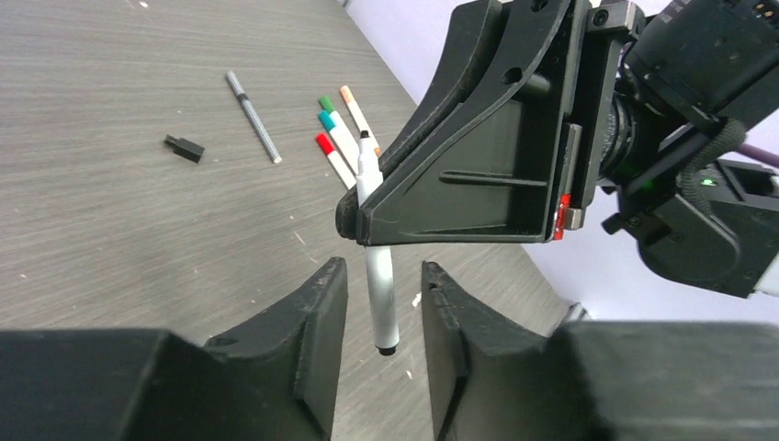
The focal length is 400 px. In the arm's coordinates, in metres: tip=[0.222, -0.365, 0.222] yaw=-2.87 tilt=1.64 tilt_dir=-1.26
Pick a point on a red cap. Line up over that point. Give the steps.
Red cap: at (322, 140)
Where the gripper would land: (382, 270)
Gap right in the picture: about 0.025 m (measured parallel to the ground, though from here the point appears left of the landing spot)
Gap up in the picture: about 0.324 m
Picture right, in the arm's axes = (cos(yaw), sin(yaw)) = (cos(-2.87), sin(-2.87)) = (-0.963, -0.268)
Picture up, in the arm's axes = (-sin(yaw), cos(yaw)) = (0.268, -0.963)
Move = gap right * picture right + gap up * picture up = 0.025 * (-0.963, -0.268) + 0.324 * (0.268, -0.963) = (0.063, -0.319) m
New position = tip + move = (0.222, -0.365) + (0.063, -0.319) = (0.285, -0.684) m
Distance to move = sqrt(0.063^2 + (-0.319)^2) = 0.325 m
Lined up before moving (within 0.02 m)? 0.325 >= 0.02, so no
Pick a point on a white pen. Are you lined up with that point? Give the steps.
White pen: at (368, 174)
Where the gripper would land: (382, 270)
Gap right in the picture: about -0.022 m
Gap up in the picture: about 0.017 m
Picture right, in the arm's axes = (cos(yaw), sin(yaw)) = (cos(-2.87), sin(-2.87)) = (-0.963, -0.268)
Picture up, in the arm's axes = (-sin(yaw), cos(yaw)) = (0.268, -0.963)
Move = gap right * picture right + gap up * picture up = -0.022 * (-0.963, -0.268) + 0.017 * (0.268, -0.963) = (0.026, -0.010) m
New position = tip + move = (0.222, -0.365) + (0.026, -0.010) = (0.248, -0.375) m
Distance to move = sqrt(0.026^2 + (-0.010)^2) = 0.028 m
Lined up (within 0.02 m)? 0.028 >= 0.02, so no
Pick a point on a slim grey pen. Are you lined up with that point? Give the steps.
Slim grey pen: at (239, 92)
Where the gripper would land: (382, 270)
Gap right in the picture: about -0.083 m
Gap up in the picture: about 0.329 m
Picture right, in the arm's axes = (cos(yaw), sin(yaw)) = (cos(-2.87), sin(-2.87)) = (-0.963, -0.268)
Picture up, in the arm's axes = (-sin(yaw), cos(yaw)) = (0.268, -0.963)
Move = gap right * picture right + gap up * picture up = -0.083 * (-0.963, -0.268) + 0.329 * (0.268, -0.963) = (0.168, -0.295) m
New position = tip + move = (0.222, -0.365) + (0.168, -0.295) = (0.390, -0.660) m
Distance to move = sqrt(0.168^2 + (-0.295)^2) = 0.339 m
Lined up (within 0.02 m)? 0.339 >= 0.02, so no
